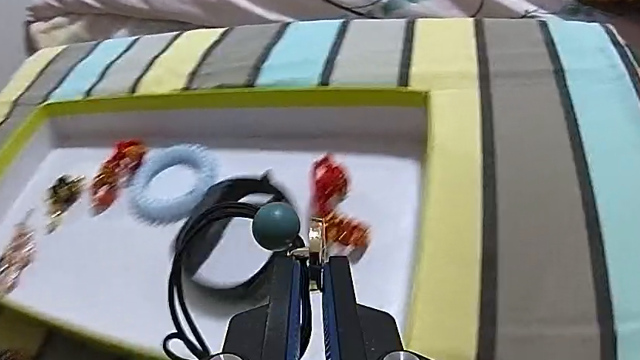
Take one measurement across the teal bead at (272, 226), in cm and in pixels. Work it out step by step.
Real span: about 1.3 cm
Opposite edges: (252, 226), (299, 226)
Apparent span = 299 - 252 = 47 px
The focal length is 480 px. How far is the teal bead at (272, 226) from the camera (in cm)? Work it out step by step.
Depth = focal length * real span / apparent span = 480 * 1.3 / 47 = 13.3 cm
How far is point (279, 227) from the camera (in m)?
0.127
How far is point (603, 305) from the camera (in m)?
0.161
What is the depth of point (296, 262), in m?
0.115
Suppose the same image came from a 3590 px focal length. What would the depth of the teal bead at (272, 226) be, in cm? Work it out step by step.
Depth = focal length * real span / apparent span = 3590 * 1.3 / 47 = 99.3 cm
